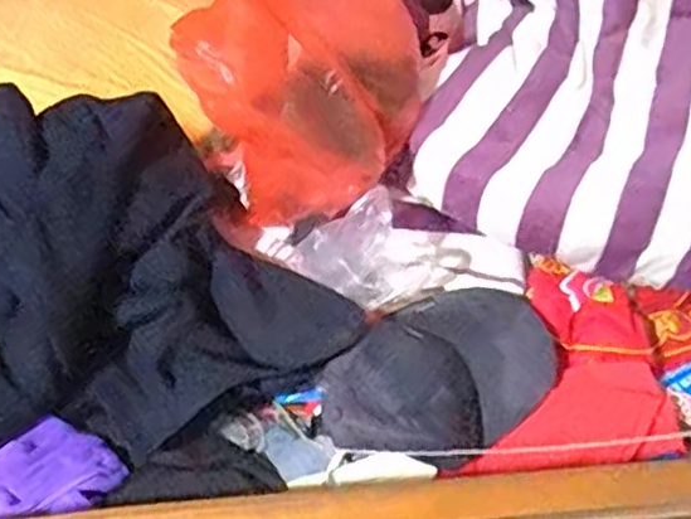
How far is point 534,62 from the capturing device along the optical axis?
94.5 centimetres

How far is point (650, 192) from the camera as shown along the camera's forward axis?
2.678 feet

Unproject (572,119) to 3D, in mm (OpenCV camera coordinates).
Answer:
(250, -155, 914)

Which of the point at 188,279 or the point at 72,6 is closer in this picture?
the point at 188,279

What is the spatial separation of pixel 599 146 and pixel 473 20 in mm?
285

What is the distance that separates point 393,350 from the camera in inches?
31.04

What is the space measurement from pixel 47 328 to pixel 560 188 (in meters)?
0.521

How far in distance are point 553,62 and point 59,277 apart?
582 millimetres

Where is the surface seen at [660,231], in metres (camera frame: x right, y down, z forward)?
(0.308, -0.028, 0.812)

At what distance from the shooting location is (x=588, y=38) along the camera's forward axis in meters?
0.938

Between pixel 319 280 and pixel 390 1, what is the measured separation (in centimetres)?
29.7

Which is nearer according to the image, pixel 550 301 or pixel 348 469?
pixel 348 469

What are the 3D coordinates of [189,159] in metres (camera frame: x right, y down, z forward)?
(-0.153, -0.098, 0.815)

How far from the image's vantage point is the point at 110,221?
2.621ft

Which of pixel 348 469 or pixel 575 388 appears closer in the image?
pixel 348 469

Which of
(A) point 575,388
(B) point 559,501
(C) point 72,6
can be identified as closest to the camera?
(B) point 559,501

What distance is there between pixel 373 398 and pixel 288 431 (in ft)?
0.331

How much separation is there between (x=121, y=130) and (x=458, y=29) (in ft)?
1.586

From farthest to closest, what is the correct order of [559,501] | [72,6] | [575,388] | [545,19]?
[72,6], [545,19], [575,388], [559,501]

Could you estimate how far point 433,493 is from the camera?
642mm

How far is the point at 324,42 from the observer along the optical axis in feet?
2.728

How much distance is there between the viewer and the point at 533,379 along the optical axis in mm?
826

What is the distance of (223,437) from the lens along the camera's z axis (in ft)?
2.587
